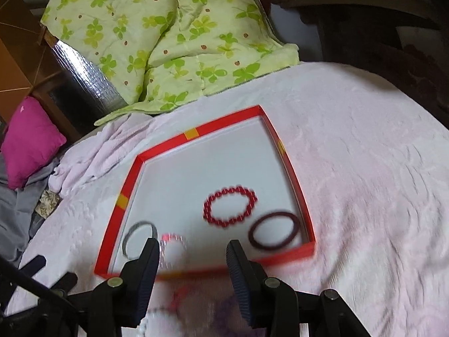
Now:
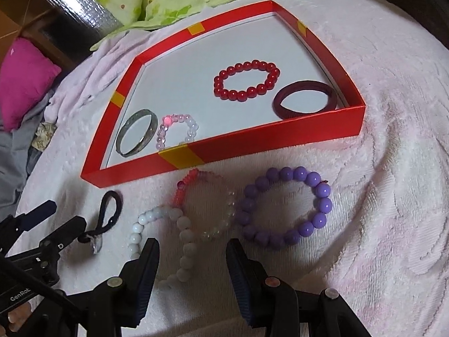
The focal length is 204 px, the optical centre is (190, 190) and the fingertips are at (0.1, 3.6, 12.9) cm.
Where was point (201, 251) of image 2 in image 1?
out of view
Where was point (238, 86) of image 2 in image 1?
[222, 212]
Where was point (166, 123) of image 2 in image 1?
[164, 239]
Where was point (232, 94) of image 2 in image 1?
[217, 221]
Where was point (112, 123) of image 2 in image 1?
[118, 225]
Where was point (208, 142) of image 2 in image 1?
[197, 272]
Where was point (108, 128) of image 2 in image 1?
[114, 231]
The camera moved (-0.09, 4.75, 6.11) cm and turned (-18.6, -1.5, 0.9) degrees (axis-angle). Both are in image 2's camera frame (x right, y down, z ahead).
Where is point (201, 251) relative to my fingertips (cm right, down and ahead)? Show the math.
In image 1: out of view, so can't triangulate
Depth: about 13.4 cm
Right of the camera = (x - centre x) * depth / focal length = (201 - 190) * 13.4 / 204 = 0.7 cm
Down from the camera = (y - centre y) * depth / focal length = (251 - 190) * 13.4 / 204 = 4.0 cm
Offset = (right, down, depth) - fingertips = (0.7, 4.0, 13.4) - (0.1, 3.6, 12.9) = (0.6, 0.4, 0.5) cm
Between the fingers? yes
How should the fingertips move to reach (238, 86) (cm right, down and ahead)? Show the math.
In image 1: (222, 212)
Lens distortion: too large to triangulate
Depth: about 17.5 cm
Right of the camera: about 4.6 cm
Down from the camera: about -10.1 cm
Offset = (right, down, depth) - fingertips = (4.6, -10.1, 17.5) - (0.1, 3.6, 12.9) = (4.5, -13.7, 4.6) cm
Between the fingers? no
